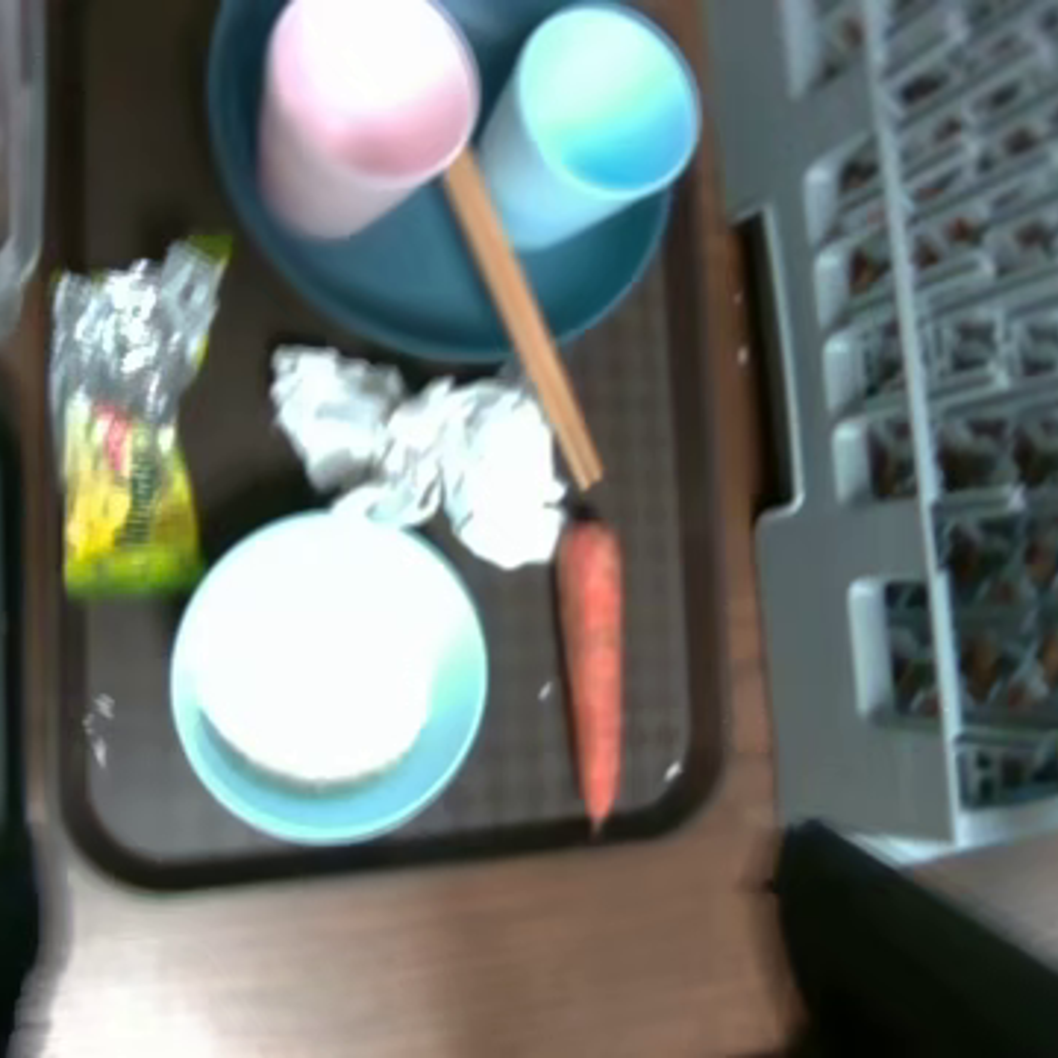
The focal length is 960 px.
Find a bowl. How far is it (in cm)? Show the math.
Pixel: (327, 621)
Endpoints: (329, 515), (329, 841)
Size in pixels = 841 - 515 = 326 px
Physical size: about 12.2 cm
Depth = focal length * physical size / size in pixels = 960 * 12.2 / 326 = 35.9 cm
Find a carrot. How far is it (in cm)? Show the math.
Pixel: (589, 586)
Endpoints: (589, 521), (589, 818)
Size in pixels = 818 - 521 = 297 px
Physical size: about 13.2 cm
Depth = focal length * physical size / size in pixels = 960 * 13.2 / 297 = 42.7 cm
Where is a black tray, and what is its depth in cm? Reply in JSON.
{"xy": [151, 827], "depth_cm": 37.4}
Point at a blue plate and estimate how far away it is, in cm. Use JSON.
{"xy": [386, 280], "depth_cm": 42.2}
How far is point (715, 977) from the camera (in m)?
0.45
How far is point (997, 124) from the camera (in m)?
0.51
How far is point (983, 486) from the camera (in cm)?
49.8
